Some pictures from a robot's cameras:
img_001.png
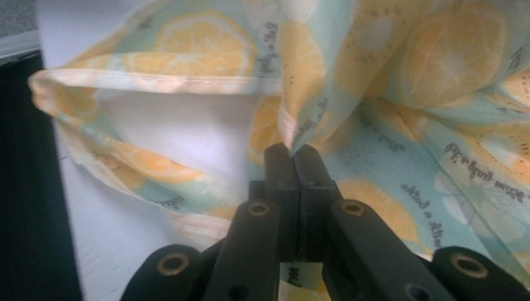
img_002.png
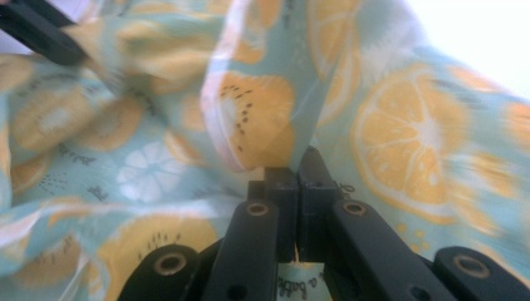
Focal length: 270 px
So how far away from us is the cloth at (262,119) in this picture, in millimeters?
140 mm
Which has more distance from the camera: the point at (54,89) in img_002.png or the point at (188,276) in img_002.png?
The point at (54,89) in img_002.png
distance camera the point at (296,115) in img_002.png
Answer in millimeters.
141 mm
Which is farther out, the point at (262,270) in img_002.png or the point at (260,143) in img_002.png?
The point at (260,143) in img_002.png
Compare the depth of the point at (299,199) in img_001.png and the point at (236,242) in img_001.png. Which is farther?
The point at (299,199) in img_001.png
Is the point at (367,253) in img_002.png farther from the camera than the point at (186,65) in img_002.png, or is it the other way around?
The point at (186,65) in img_002.png
